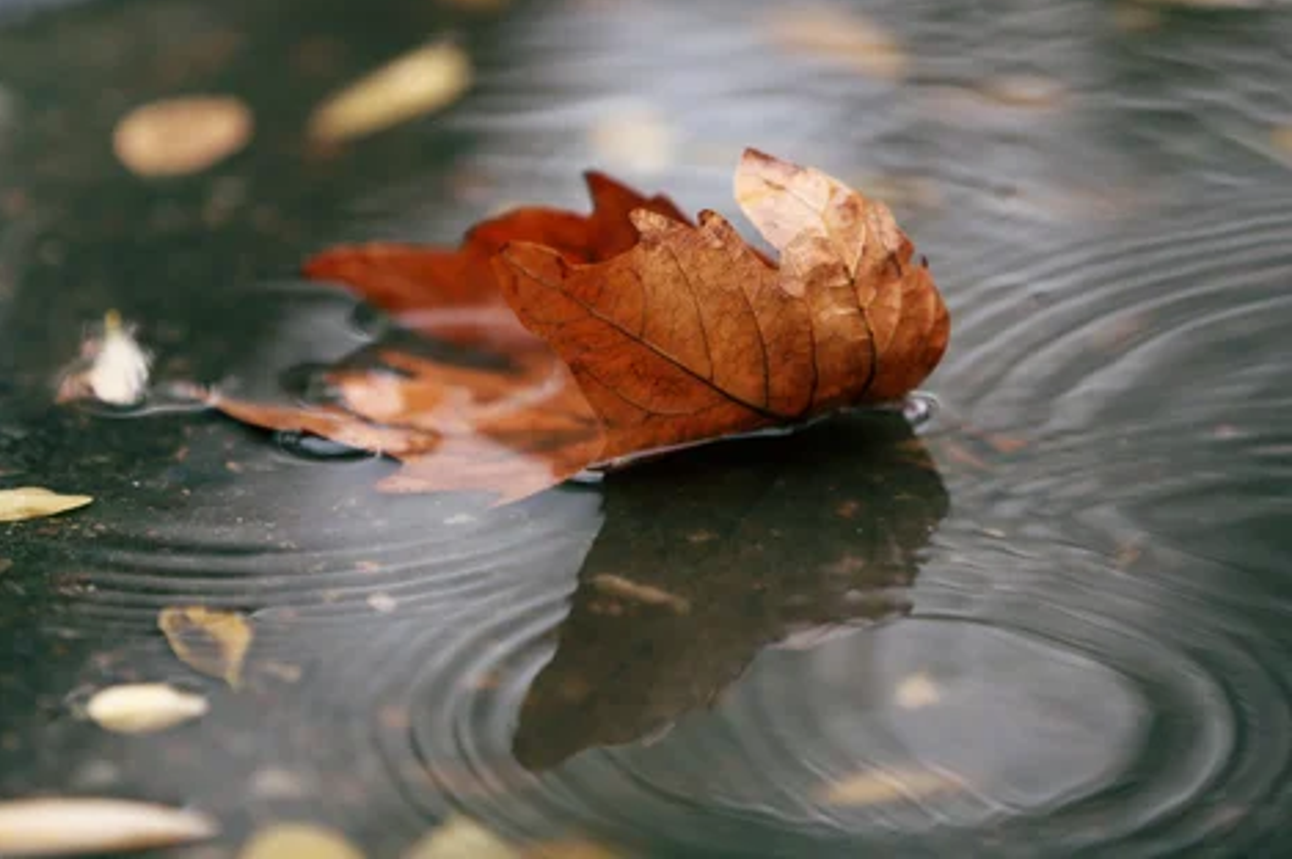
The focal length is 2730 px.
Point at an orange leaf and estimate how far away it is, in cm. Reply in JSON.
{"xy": [739, 312], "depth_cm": 45.8}
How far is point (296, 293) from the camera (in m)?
0.554
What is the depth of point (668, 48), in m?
0.663
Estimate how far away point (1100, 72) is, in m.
0.619
